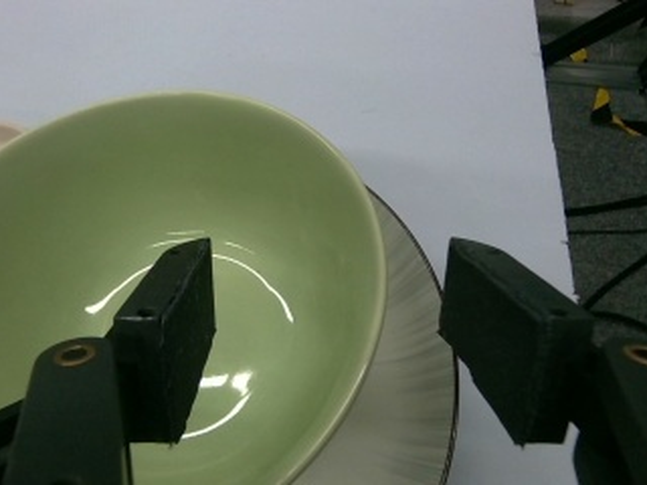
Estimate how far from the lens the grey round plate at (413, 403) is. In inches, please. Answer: 5.4 in
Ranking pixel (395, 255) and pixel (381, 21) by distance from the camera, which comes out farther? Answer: Pixel (381, 21)
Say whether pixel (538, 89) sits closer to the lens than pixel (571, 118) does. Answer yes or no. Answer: Yes
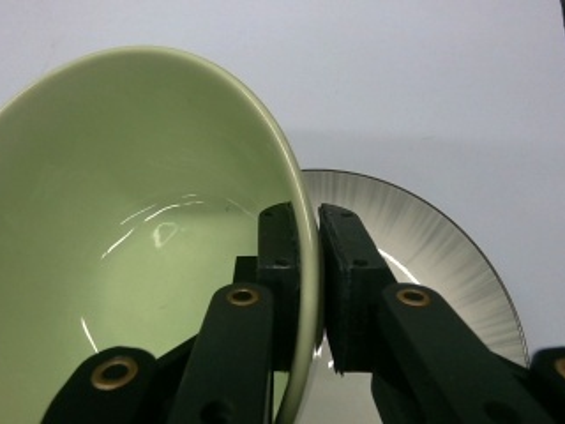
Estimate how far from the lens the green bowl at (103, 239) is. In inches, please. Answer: 6.9 in
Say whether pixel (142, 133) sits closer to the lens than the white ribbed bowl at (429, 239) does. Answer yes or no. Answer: Yes
